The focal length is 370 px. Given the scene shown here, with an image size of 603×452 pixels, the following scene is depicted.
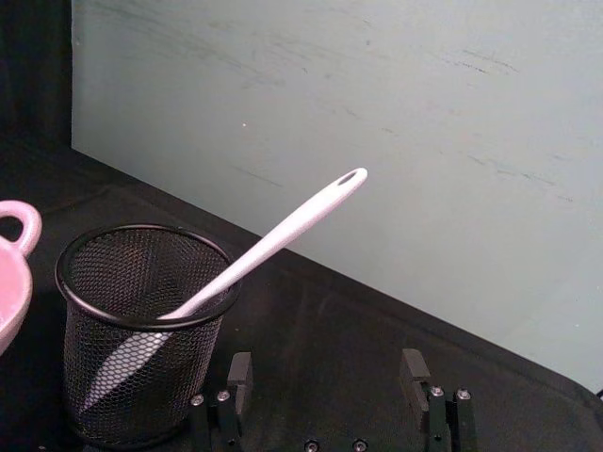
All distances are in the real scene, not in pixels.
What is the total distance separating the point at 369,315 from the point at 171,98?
607 millimetres

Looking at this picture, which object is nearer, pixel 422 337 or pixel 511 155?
pixel 422 337

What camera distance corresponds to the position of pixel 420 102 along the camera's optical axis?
0.61 m

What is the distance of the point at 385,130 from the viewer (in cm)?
64.8

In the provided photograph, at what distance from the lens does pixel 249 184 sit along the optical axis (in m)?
0.76

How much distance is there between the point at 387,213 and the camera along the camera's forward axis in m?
0.70

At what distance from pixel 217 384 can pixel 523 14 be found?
0.63 metres

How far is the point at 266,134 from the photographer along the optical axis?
2.348ft

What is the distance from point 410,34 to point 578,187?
36.5cm

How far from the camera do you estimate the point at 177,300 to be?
0.25 metres

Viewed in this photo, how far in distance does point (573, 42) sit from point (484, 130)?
0.517 feet

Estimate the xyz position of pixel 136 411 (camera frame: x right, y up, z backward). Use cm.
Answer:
(-8.8, -9.9, -19.8)

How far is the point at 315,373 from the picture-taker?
0.982ft

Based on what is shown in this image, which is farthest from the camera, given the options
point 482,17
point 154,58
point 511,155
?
point 154,58

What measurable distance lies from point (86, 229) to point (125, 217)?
44 millimetres

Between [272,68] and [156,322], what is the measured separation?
0.60 m

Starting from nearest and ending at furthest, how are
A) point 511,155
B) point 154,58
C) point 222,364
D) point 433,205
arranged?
point 222,364, point 511,155, point 433,205, point 154,58

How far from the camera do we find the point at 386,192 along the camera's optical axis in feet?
2.25

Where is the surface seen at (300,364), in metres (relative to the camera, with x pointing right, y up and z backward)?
(-0.001, -0.113, -0.303)

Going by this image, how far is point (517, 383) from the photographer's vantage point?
0.37 meters

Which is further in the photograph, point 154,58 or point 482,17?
point 154,58

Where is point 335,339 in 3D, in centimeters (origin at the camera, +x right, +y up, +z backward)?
(3.2, -10.3, -33.9)

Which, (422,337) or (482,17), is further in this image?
(482,17)
